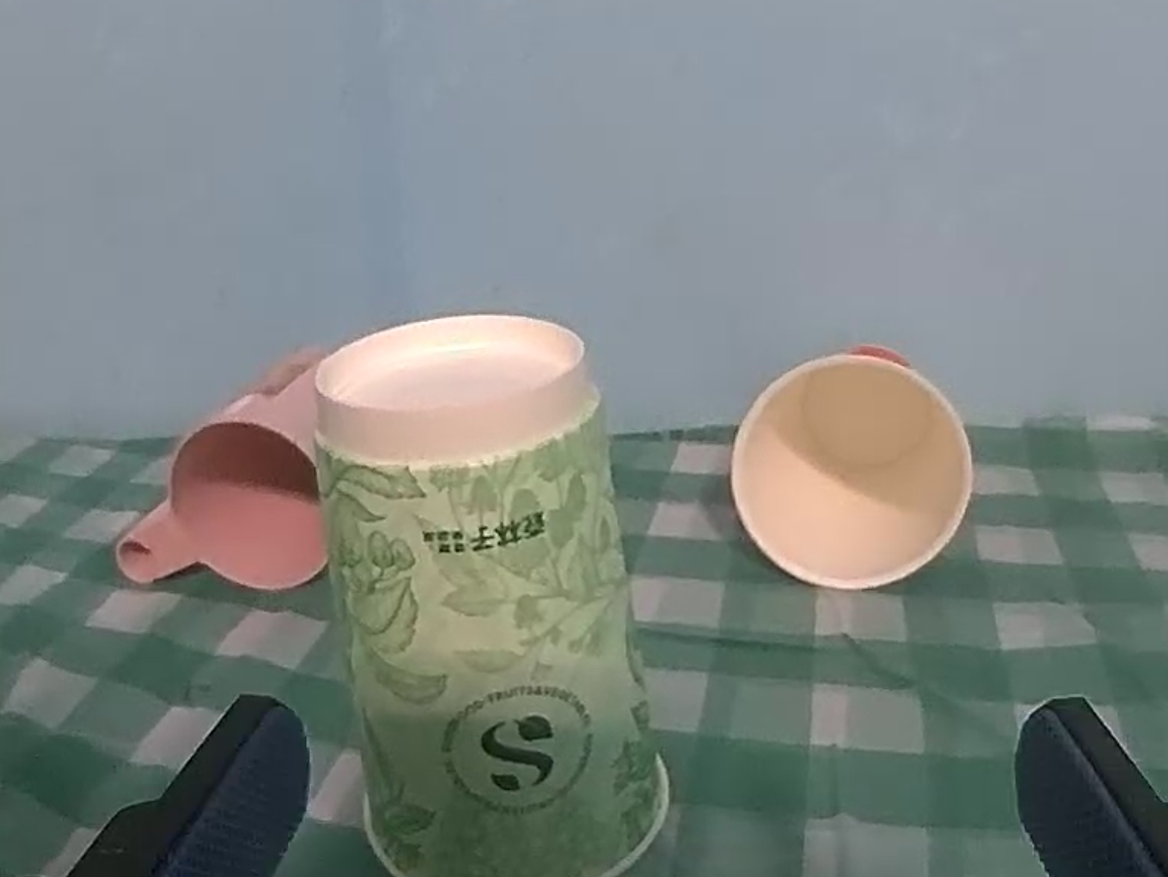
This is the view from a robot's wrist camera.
### What would you say the width of the cream paper cup at pixel x=853, y=475 is? No need to be exact. Reply in plain English.
I'd say 4 inches.

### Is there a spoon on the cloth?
No, there's no spoon.

### At what distance from the camera does the green paper cup at pixel x=499, y=627 appear? No need to be exact. Reply in plain English.
That's 7 inches.

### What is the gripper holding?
The gripper is open and isn't holding anything.

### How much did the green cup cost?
The photo doesn't show what the green cup cost.

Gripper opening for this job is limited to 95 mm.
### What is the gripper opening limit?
95 mm

